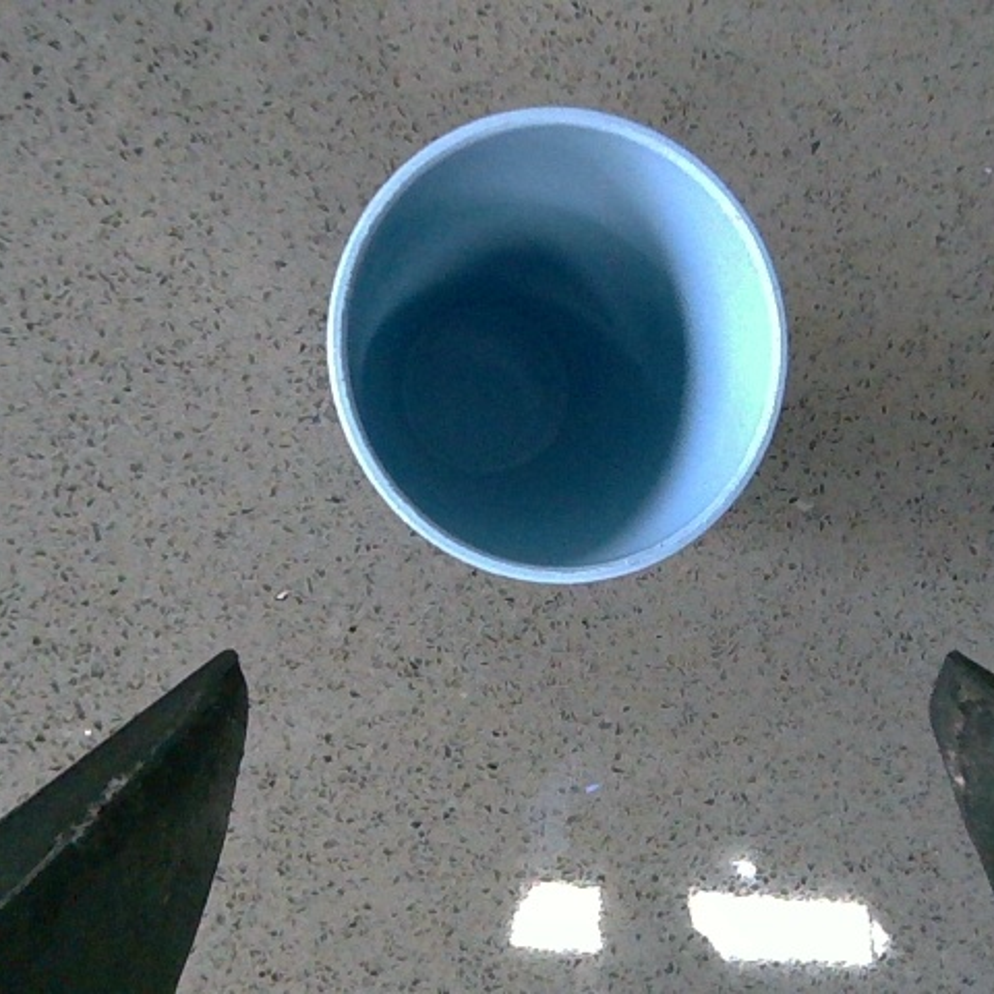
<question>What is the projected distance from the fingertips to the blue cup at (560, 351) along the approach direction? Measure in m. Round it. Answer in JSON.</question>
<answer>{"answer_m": 0.16}</answer>
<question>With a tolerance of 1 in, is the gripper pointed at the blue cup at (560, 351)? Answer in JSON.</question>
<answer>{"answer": true}</answer>
